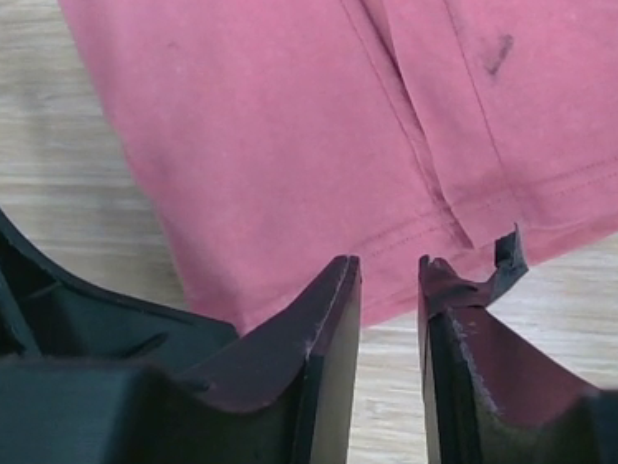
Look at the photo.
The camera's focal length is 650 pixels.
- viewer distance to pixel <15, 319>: 9 in.
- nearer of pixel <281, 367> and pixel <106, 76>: Pixel <281, 367>.
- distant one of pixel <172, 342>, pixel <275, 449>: Pixel <172, 342>.
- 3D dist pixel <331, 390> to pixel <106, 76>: 10 in.
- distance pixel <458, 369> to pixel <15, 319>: 7 in.
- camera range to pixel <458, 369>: 3 in.
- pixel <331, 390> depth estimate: 4 in.
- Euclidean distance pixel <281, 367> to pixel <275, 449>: 1 in.
